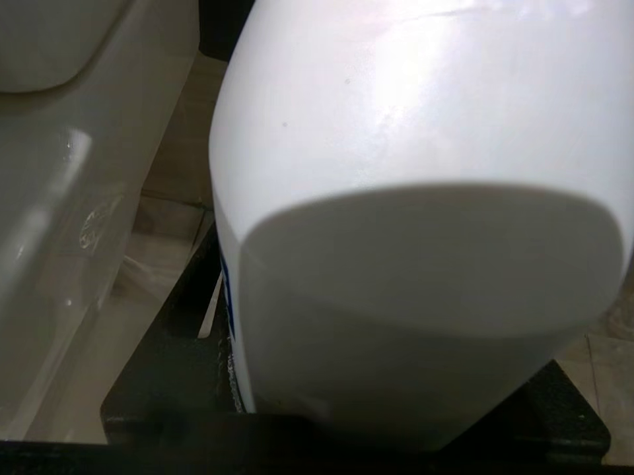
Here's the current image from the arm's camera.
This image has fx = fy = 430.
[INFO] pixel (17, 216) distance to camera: 11.2 cm
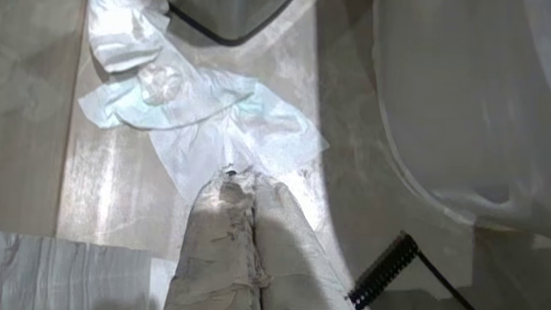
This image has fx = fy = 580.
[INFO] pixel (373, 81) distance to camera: 66.8 cm
